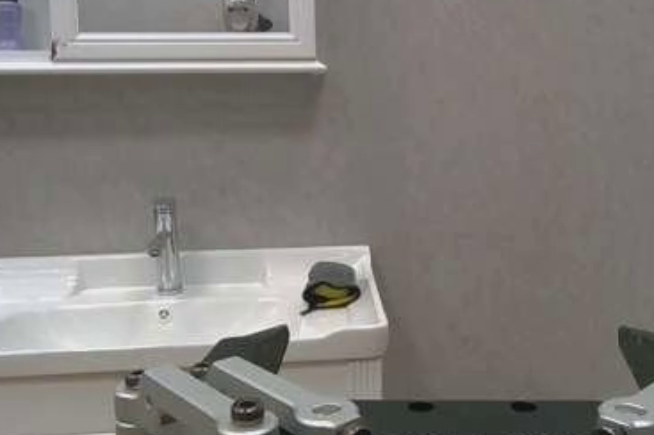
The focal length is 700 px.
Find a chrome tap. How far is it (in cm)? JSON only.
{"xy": [163, 246], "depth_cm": 134.9}
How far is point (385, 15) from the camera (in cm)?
142.8
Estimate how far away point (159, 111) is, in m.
1.40
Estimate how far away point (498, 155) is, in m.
1.50
